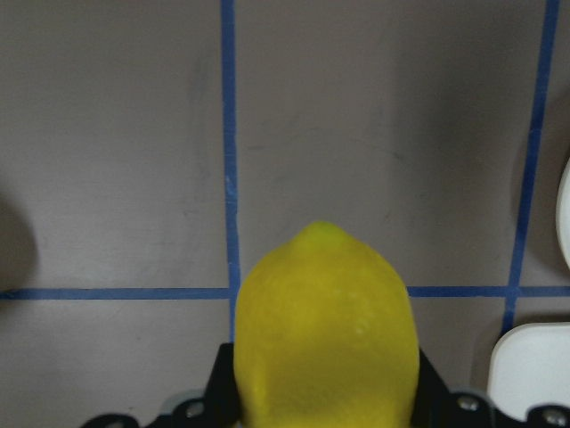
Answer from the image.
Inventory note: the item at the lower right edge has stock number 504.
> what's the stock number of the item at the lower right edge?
Stock number 504
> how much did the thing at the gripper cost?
Can't tell its price from the photo.
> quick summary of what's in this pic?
A yellow, lemon-like object is at the gripper, above a gray surface marked with blue lines, with white items partly visible at the right edge.
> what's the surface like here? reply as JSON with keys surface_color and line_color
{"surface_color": "gray", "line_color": "blue"}
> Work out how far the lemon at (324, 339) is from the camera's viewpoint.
125 mm
